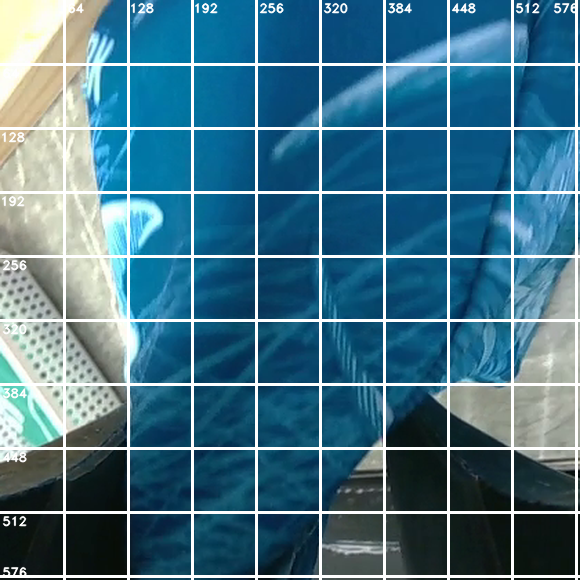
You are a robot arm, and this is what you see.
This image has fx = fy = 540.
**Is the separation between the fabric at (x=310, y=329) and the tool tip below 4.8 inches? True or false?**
true

